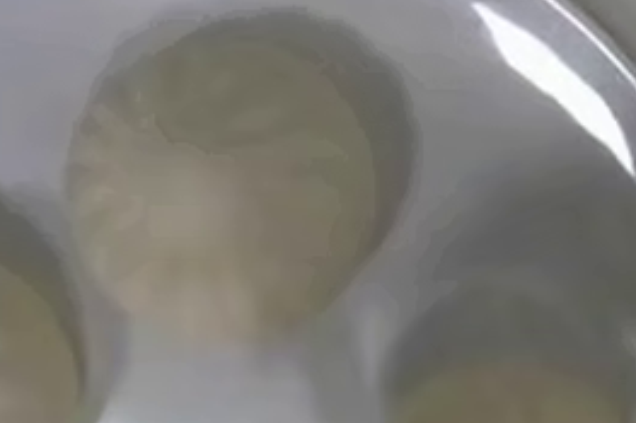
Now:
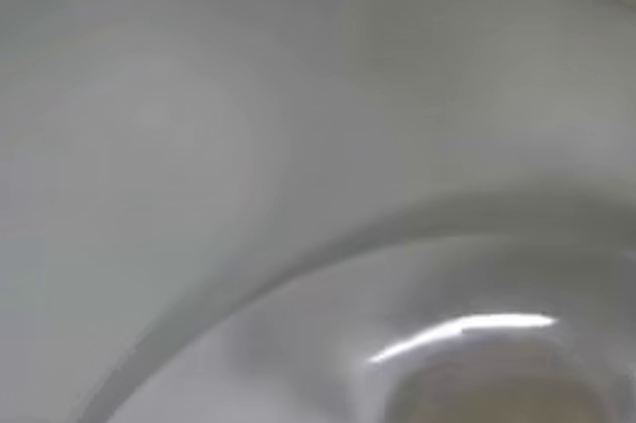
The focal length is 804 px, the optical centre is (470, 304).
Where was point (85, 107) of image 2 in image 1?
out of view
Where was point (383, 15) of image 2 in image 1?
out of view
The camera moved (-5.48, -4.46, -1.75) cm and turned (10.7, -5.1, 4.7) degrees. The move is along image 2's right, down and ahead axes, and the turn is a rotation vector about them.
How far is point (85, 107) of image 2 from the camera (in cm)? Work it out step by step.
Same point in image 1: out of view, so can't triangulate
Depth ≈ 27.6 cm
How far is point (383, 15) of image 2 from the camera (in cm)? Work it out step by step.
Same point in image 1: out of view, so can't triangulate
Depth ≈ 28.7 cm
